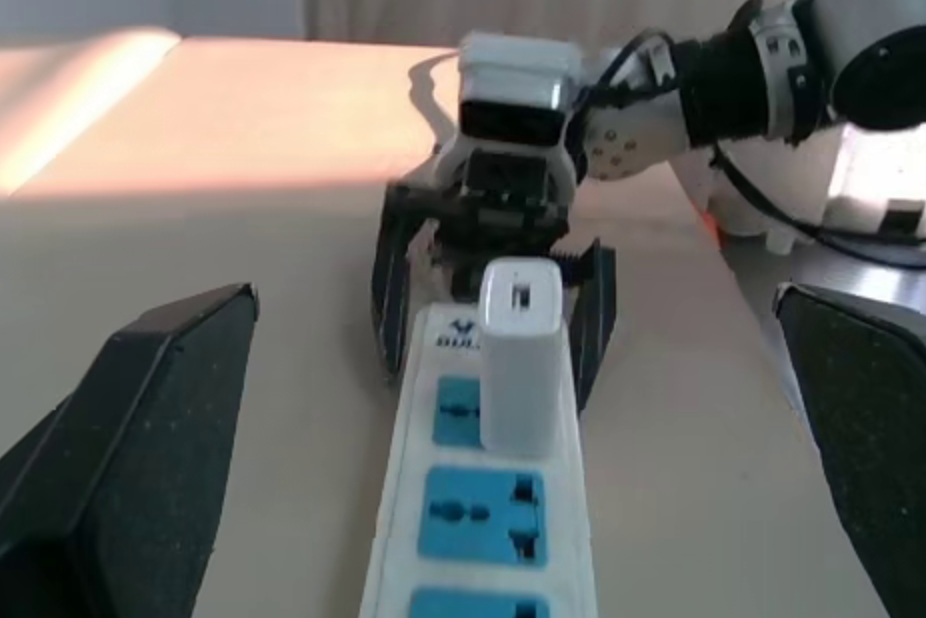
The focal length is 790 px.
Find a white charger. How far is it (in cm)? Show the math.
Pixel: (523, 291)
Edge pixels: (520, 258), (520, 454)
Size in pixels = 454 − 258 = 196 px
Actual size ≈ 5.6 cm
Distance from the camera = focal length × actual size ÷ size in pixels = 790 × 5.6 ÷ 196 = 22.6 cm
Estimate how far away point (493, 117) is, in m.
0.311
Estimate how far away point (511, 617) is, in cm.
18.6
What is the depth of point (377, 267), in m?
0.321
